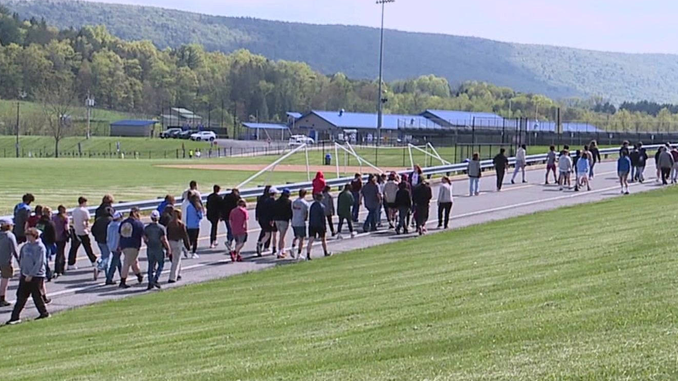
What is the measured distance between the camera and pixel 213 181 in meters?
49.2

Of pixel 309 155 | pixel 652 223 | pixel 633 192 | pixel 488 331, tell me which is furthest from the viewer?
pixel 309 155

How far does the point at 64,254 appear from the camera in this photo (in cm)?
2107

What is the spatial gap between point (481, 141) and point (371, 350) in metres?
61.4

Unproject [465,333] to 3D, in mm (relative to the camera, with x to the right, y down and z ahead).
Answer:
(1358, 1529, 10962)

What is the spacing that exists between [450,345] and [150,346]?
4478mm

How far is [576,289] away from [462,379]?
463cm

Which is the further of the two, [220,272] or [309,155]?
[309,155]

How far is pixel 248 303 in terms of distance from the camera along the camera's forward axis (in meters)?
16.5

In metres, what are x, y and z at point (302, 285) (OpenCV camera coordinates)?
(-0.64, 1.66, 18.14)

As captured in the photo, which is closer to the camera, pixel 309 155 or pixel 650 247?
pixel 650 247

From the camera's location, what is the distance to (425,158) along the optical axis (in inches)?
2594

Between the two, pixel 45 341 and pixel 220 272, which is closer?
pixel 45 341

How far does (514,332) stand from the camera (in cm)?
1055

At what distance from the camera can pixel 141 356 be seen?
12498mm

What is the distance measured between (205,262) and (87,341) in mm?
8489

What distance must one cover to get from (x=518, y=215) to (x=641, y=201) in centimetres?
377

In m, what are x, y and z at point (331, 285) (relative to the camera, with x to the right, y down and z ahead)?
(-0.12, 1.62, 17.63)

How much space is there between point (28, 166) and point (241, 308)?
50942 millimetres

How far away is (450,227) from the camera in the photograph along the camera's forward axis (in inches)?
1076

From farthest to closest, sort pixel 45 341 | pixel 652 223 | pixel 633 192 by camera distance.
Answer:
pixel 633 192 > pixel 652 223 > pixel 45 341

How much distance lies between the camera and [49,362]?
12783 millimetres

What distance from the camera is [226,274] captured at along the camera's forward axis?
826 inches
